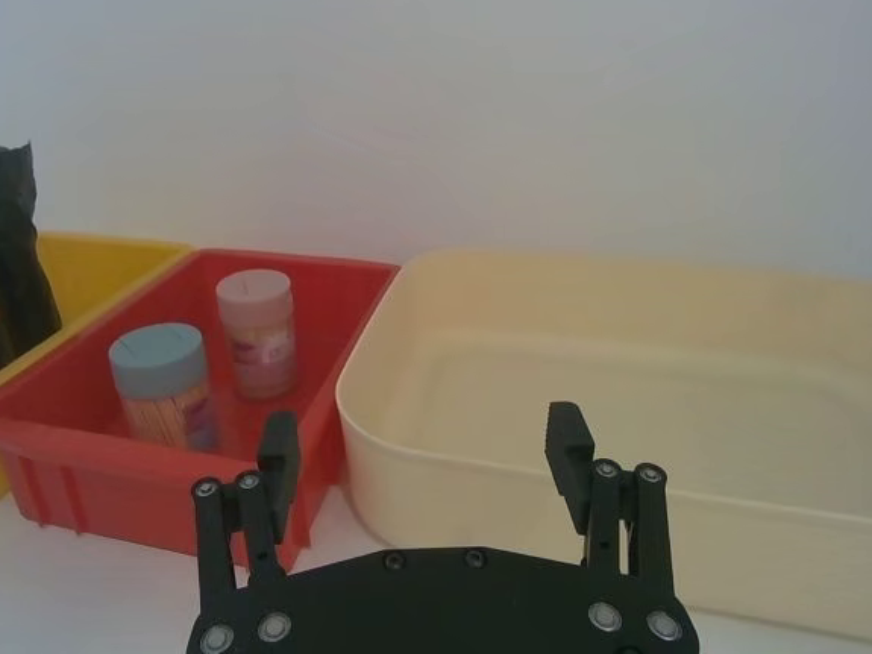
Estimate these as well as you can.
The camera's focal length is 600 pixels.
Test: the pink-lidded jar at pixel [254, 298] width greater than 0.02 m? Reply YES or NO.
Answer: YES
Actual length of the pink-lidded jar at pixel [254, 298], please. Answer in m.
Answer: Based on the photo, the length of the pink-lidded jar at pixel [254, 298] is estimated at 0.088 m.
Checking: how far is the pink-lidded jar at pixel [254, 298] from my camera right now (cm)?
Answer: The pink-lidded jar at pixel [254, 298] has a depth from the camera of 38.4 cm.
